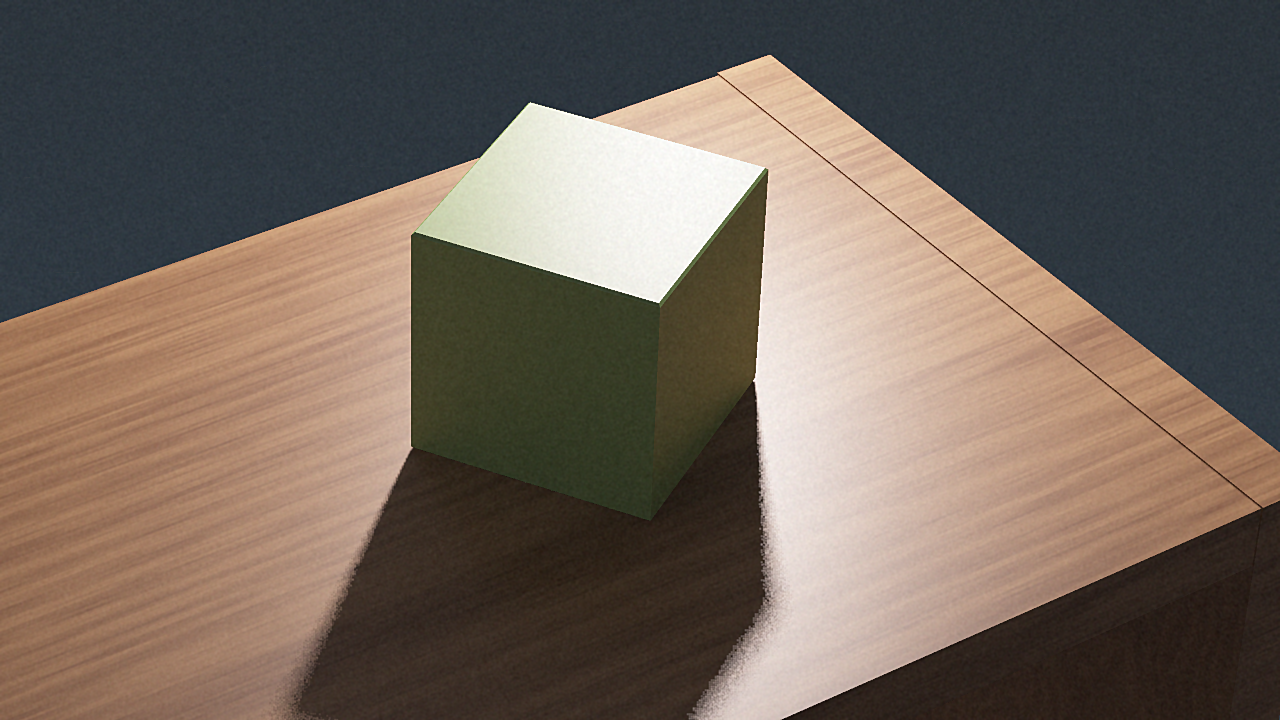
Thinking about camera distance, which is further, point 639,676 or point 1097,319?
point 1097,319

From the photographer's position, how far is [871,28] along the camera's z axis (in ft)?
10.267

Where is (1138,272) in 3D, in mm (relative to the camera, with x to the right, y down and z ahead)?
(352, -62, 2879)

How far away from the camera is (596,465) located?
861 millimetres

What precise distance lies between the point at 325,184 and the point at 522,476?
207.7cm

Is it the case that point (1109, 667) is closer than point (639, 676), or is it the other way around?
point (639, 676)

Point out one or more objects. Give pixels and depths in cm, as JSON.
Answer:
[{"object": "block", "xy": [586, 308], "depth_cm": 83.8}]

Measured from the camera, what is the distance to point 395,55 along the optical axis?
3075 millimetres

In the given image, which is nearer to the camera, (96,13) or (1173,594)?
(1173,594)

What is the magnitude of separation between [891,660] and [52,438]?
0.190 meters

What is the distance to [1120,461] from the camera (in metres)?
0.886

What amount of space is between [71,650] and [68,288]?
2019mm

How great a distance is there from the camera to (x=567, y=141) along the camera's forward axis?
0.877m

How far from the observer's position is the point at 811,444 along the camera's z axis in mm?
887

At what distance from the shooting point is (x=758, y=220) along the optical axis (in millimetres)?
875

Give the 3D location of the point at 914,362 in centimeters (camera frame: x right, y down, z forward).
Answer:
(6.1, 0.1, 91.2)

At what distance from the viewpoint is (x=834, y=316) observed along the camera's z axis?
3.036ft

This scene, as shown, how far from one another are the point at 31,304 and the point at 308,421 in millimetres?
1948
